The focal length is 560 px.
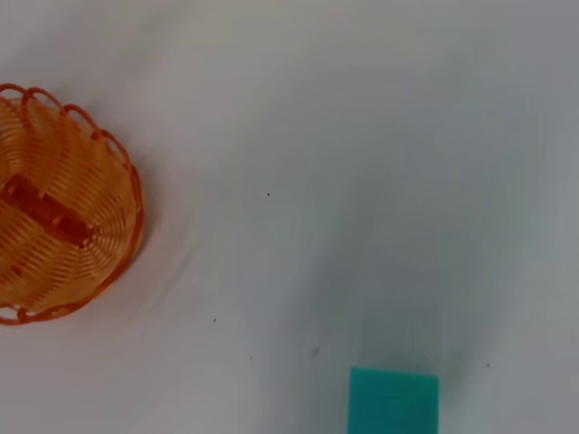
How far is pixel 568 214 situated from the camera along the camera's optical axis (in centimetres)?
31.8

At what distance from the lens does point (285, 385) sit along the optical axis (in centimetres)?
32.3

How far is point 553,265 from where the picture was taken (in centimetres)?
31.5

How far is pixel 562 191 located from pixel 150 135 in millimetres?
246

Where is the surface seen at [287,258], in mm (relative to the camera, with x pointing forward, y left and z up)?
(332, -7, -28)

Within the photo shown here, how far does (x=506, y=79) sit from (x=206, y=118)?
18.1 centimetres

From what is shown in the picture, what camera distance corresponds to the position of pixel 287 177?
0.340 meters

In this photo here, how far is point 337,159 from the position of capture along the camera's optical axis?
1.108ft

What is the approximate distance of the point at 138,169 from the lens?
1.166 feet

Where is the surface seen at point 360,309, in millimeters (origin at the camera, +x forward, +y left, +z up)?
(323, -49, -56)

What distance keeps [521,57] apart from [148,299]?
26.5 centimetres

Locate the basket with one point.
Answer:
(64, 202)

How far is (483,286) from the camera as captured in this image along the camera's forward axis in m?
0.317

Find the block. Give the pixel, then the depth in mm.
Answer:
(394, 401), 271 mm

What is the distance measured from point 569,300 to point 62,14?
0.363 metres

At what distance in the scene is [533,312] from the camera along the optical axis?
1.024 feet
